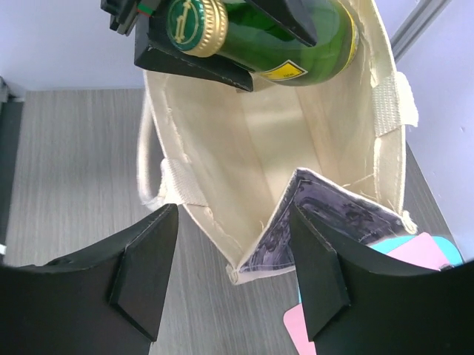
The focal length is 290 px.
1. Should you shift left or right to be lined up with the bottle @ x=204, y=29?
left
2. Should you shift left or right to be lined up with the bag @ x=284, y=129?
right
3. How far must the end effector move forward until its tips are level with the bag, in cm?
29.4
4. After going 2 centimetres forward, am I still short of the bottle? Reply YES or NO.
YES
